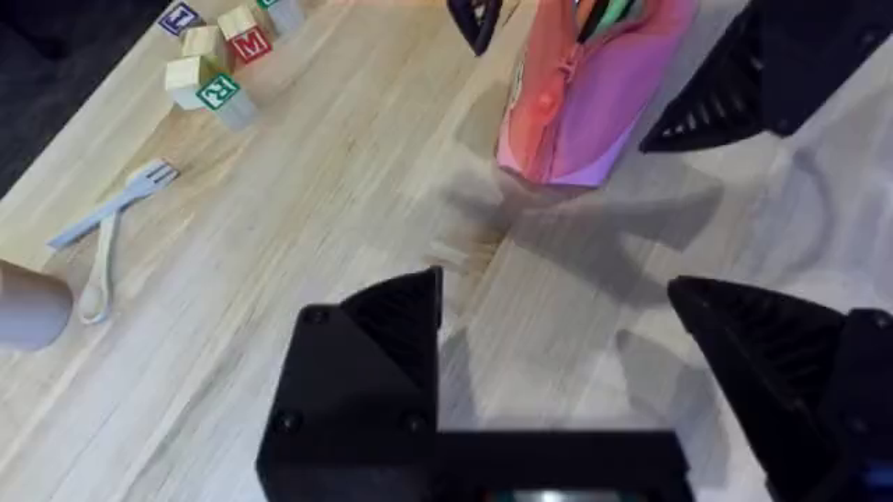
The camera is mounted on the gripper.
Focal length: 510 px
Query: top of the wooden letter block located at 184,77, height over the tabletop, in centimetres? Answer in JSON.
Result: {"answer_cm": 3.1}
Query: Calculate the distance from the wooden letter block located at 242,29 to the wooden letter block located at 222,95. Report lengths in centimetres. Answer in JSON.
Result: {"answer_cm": 6.7}
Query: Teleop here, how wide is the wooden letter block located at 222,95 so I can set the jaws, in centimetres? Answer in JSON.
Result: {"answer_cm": 2.9}
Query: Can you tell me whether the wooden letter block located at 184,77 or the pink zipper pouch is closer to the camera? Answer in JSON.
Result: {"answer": "pink zipper pouch"}
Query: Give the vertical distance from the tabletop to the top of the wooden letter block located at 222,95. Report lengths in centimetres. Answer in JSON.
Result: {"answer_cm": 3.1}
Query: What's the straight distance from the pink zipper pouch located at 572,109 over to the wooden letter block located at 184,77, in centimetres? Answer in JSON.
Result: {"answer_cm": 31.7}
